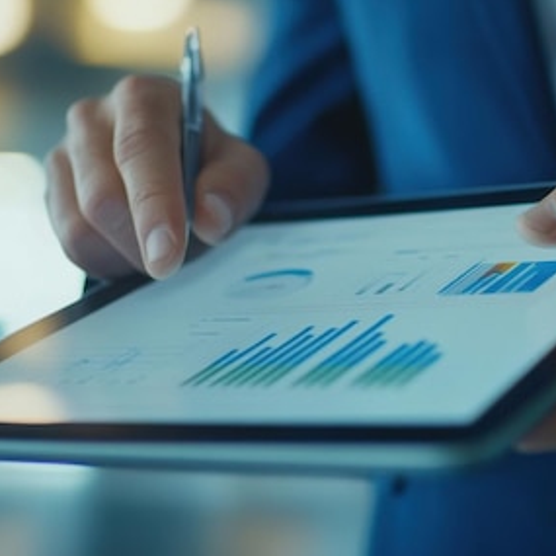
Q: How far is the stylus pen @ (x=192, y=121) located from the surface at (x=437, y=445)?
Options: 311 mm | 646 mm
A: 311 mm
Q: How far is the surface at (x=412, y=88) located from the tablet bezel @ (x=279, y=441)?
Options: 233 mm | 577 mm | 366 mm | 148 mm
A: 366 mm
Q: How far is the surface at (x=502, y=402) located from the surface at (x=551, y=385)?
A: 18 mm
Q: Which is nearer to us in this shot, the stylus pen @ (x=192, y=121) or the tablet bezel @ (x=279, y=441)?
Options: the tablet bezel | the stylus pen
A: the tablet bezel
